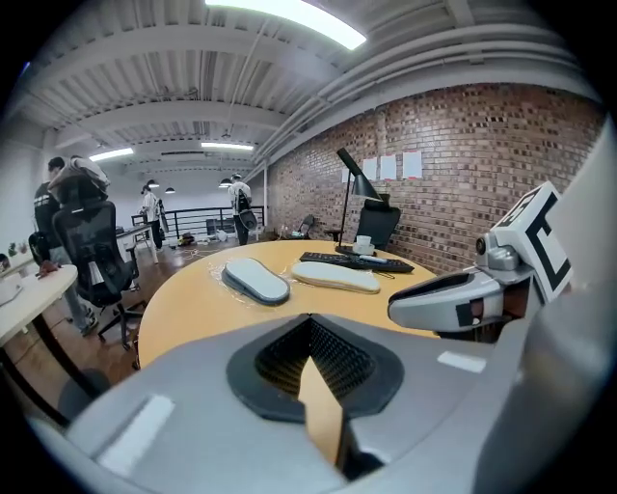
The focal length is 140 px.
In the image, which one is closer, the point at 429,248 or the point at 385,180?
the point at 429,248

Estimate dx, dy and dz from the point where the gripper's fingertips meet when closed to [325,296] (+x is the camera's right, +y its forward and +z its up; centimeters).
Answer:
(3.8, 25.7, -8.0)

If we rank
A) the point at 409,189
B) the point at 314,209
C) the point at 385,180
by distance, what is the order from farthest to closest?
the point at 314,209 → the point at 385,180 → the point at 409,189

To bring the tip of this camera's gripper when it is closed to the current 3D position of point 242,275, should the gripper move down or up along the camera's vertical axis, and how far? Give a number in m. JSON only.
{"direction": "down", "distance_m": 0.032}

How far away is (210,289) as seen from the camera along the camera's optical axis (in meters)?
0.360

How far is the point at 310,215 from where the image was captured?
2837mm

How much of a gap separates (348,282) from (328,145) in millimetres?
2643

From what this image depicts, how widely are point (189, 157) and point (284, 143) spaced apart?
116.71 inches

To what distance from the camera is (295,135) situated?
9.540 feet

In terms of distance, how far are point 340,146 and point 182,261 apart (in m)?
3.496

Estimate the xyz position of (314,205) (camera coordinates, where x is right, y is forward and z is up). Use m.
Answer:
(0.135, 2.796, 0.778)

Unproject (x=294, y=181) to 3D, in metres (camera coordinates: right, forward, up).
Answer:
(-0.319, 3.304, 1.523)

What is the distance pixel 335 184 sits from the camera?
227.8cm

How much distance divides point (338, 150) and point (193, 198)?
5.459 meters

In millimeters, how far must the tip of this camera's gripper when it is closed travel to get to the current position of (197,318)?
300

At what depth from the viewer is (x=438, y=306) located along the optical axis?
8.7cm

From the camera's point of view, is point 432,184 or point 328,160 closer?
point 432,184

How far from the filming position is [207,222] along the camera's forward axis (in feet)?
12.943

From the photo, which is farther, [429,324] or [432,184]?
[432,184]

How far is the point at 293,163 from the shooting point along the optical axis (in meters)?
3.253

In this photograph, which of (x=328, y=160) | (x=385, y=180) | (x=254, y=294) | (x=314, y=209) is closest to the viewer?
(x=254, y=294)

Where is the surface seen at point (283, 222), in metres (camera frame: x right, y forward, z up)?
(-0.673, 4.024, 0.652)

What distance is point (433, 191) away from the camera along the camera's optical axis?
3.777 ft

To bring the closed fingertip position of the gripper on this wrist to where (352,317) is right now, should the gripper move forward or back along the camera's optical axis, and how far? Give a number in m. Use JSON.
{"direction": "forward", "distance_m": 0.178}

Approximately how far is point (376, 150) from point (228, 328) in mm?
2180

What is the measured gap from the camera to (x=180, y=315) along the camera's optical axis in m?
0.244

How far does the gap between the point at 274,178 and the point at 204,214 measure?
249.1 centimetres
